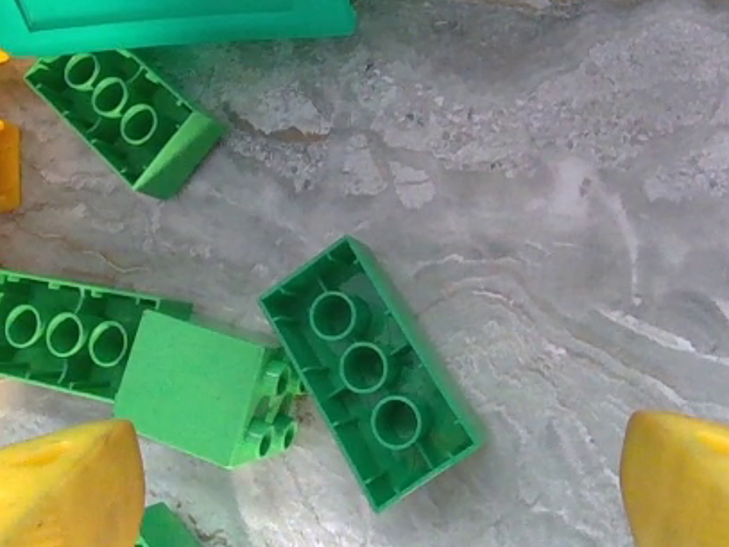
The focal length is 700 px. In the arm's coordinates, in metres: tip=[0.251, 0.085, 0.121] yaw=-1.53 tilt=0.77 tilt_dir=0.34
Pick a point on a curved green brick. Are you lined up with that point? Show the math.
Curved green brick: pixel (398, 416)
Where the gripper would land if lowered vertically: (492, 419)
Gap right in the picture: about -0.023 m
Gap up in the picture: about 0.001 m
Picture right, in the arm's axes = (cos(yaw), sin(yaw)) = (cos(-1.53), sin(-1.53)) = (0.041, -0.999)
Picture up, in the arm's axes = (-sin(yaw), cos(yaw)) = (0.999, 0.041)
Move = gap right * picture right + gap up * picture up = -0.023 * (0.041, -0.999) + 0.001 * (0.999, 0.041) = (0.000, 0.023) m
Goal = tip + move = (0.251, 0.085) + (0.000, 0.023) = (0.251, 0.108) m
Distance to move = sqrt(0.000^2 + 0.023^2) = 0.023 m
Lined up (within 0.02 m)? 0.023 >= 0.02, so no
